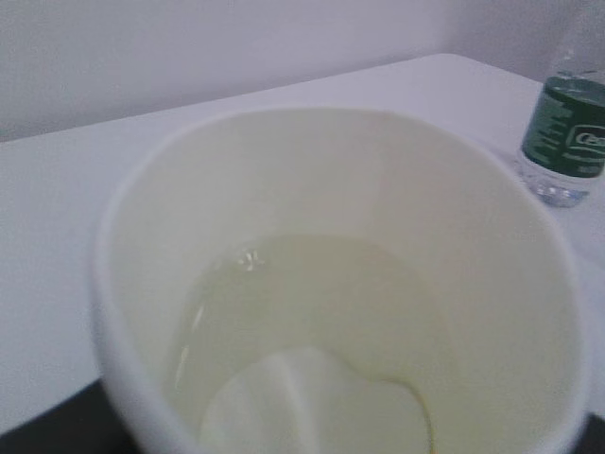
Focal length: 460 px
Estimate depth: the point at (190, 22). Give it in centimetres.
43.4 centimetres.
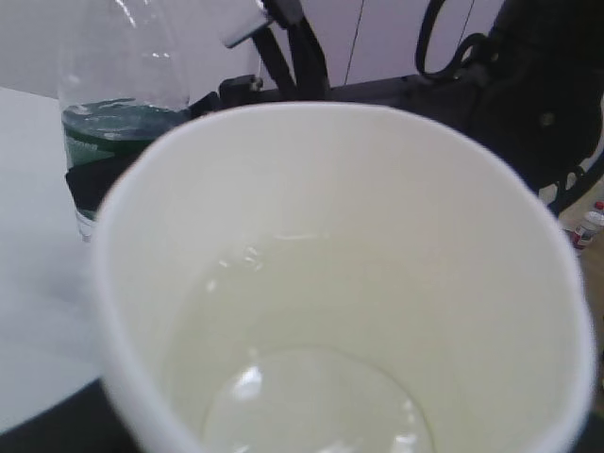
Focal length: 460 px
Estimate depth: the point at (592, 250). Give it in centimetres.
191.7 centimetres.
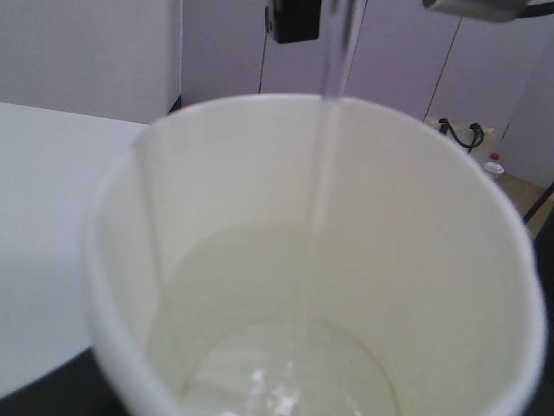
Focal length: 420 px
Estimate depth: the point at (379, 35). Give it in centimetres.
171.6 centimetres.
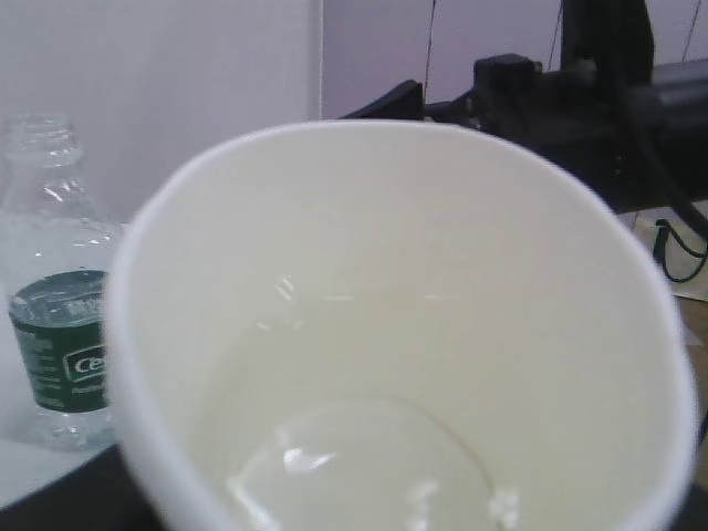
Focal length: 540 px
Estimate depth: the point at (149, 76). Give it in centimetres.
73.5 centimetres.
